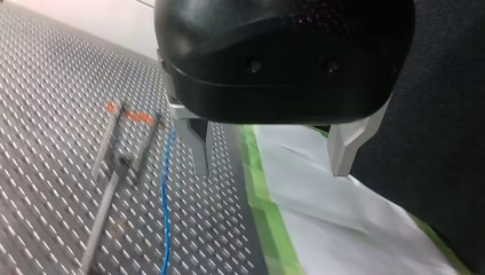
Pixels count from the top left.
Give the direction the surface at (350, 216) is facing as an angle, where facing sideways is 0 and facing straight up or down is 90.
84 deg
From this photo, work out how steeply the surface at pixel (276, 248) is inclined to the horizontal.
0 deg
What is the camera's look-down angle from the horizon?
23 deg
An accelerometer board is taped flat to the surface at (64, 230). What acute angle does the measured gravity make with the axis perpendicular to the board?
0 deg
